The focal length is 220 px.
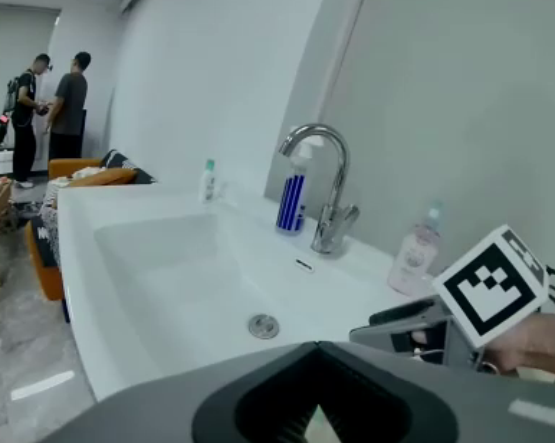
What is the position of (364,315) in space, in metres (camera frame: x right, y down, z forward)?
(0.160, 0.178, 0.362)

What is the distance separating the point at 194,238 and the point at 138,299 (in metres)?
0.208

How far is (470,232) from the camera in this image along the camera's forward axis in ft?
1.466

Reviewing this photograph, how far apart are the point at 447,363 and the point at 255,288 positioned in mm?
436

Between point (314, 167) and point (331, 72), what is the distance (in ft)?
1.399

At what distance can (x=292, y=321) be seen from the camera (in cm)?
43.8

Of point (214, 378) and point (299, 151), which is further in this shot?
point (299, 151)

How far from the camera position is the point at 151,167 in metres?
1.268

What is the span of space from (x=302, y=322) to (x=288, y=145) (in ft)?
1.169

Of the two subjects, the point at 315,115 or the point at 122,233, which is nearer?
the point at 122,233

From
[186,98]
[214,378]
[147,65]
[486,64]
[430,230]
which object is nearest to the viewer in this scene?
[214,378]

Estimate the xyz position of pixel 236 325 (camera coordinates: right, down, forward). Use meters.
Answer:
(-0.086, 0.203, 0.403)

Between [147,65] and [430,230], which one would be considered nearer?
[430,230]

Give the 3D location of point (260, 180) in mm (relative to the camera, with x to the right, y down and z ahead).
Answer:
(-52, -127, 675)

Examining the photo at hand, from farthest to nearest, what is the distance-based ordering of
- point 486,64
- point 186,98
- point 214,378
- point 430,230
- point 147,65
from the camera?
point 147,65, point 186,98, point 486,64, point 430,230, point 214,378

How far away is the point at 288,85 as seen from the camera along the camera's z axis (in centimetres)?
58.3

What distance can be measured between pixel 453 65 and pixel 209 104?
2.827 feet

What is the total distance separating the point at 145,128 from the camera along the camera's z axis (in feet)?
4.393

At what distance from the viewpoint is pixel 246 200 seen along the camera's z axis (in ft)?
2.190

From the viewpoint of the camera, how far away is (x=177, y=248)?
0.521 metres

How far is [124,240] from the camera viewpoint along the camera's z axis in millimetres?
426

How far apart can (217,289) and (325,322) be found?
0.827 feet

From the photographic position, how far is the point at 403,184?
0.558m
